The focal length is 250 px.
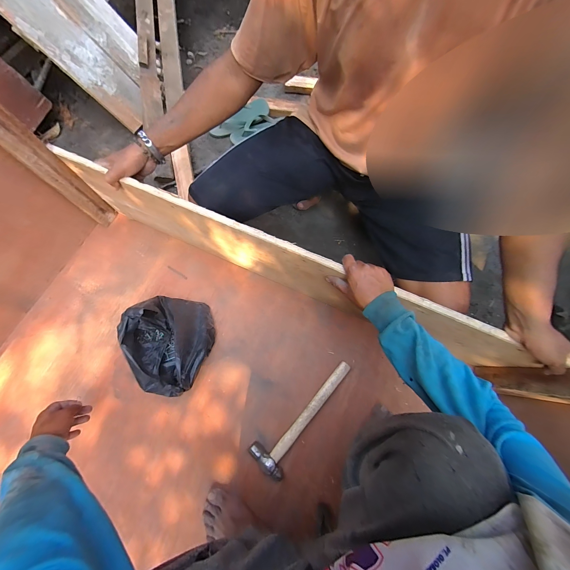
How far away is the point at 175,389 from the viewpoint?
1.838 feet

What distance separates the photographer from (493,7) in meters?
0.324

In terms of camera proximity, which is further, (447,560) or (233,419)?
(233,419)

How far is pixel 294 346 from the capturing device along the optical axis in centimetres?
69.5

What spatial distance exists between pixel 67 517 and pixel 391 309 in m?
0.520

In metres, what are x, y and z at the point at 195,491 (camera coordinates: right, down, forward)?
(-0.205, 0.471, 0.582)

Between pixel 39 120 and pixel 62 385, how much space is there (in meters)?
0.961

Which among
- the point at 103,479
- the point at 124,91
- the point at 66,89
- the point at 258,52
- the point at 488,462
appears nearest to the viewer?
the point at 488,462

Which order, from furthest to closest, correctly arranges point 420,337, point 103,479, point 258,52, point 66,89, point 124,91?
point 66,89 → point 124,91 → point 103,479 → point 258,52 → point 420,337

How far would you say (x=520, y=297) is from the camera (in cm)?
43.9

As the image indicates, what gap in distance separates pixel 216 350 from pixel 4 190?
0.573 metres

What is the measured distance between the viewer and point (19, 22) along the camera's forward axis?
29.72 inches

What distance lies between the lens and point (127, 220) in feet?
2.674

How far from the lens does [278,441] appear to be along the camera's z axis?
2.022 feet

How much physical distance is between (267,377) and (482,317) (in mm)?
767

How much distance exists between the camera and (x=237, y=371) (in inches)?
26.32

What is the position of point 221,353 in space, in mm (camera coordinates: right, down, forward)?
(-170, 182, 677)

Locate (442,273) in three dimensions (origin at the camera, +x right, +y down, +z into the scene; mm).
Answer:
(343, -24, 555)

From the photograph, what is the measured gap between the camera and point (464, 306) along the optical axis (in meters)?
0.543

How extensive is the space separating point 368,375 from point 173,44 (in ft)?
4.426

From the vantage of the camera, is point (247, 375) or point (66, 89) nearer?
point (247, 375)

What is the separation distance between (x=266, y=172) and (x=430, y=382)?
21.44 inches
